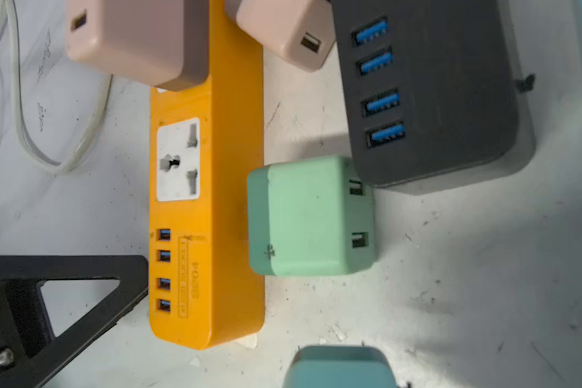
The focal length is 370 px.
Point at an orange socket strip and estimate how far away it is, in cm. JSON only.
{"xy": [205, 121], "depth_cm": 16.1}
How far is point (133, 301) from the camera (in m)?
0.188
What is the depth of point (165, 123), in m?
0.178
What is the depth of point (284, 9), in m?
0.143
